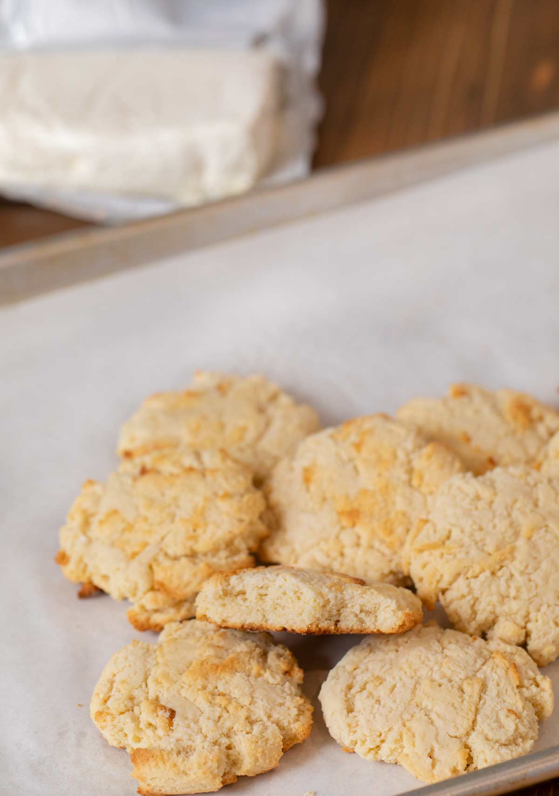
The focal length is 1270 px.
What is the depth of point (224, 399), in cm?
51.0
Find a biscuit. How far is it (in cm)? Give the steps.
Location: (435, 701)
Edges: (319, 698), (553, 704)
Span in the image = sqrt((553 - 319)^2 + (704 - 698)^2) = 234 px
True span: about 7.3 cm
Depth = focal length * true span / span in the image = 1270 * 7.3 / 234 = 39.6 cm
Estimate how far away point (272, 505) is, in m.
0.462
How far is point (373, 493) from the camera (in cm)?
45.3
